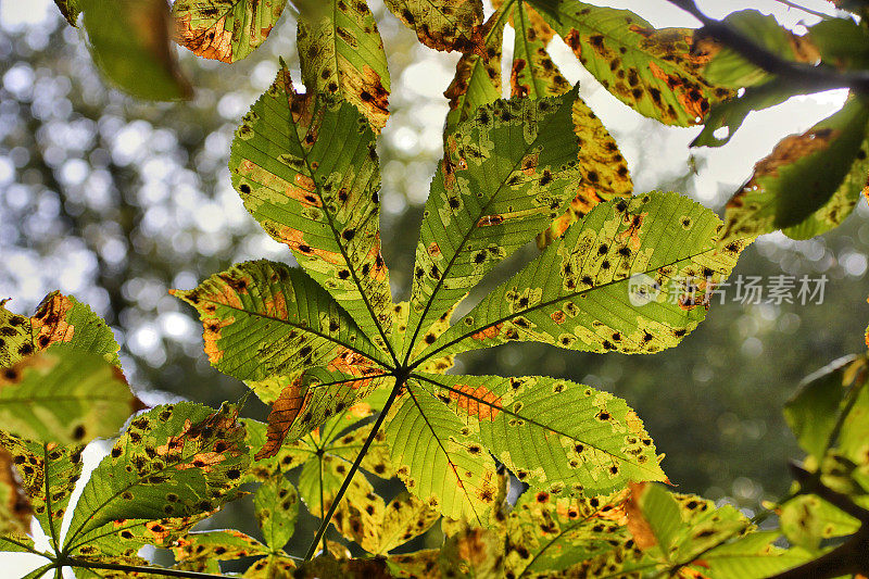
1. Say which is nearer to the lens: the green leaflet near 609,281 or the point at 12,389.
point at 12,389
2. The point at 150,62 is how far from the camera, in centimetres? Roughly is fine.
19
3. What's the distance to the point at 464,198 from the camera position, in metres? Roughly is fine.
0.31
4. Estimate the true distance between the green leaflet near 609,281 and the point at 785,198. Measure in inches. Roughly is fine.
3
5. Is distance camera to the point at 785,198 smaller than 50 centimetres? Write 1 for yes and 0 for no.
1
